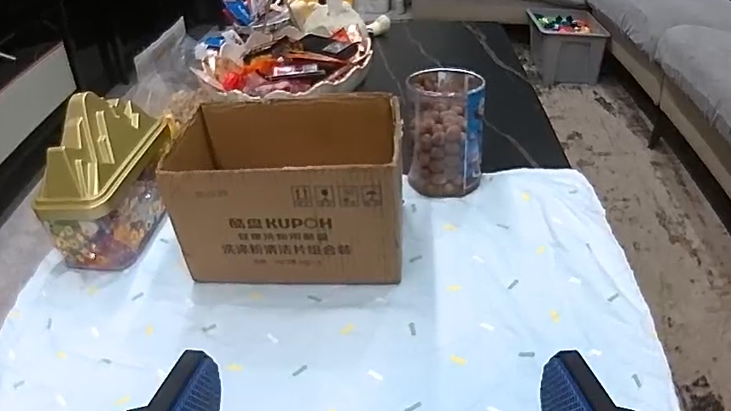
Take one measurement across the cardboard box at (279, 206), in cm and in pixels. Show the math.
True span ≈ 20.4 cm
Edge pixels: (278, 100), (280, 282)
Apparent span = √((280 - 278)² + (282 - 100)²) = 182 px
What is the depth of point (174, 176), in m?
0.468
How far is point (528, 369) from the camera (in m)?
0.445
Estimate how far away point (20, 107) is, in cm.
140.5
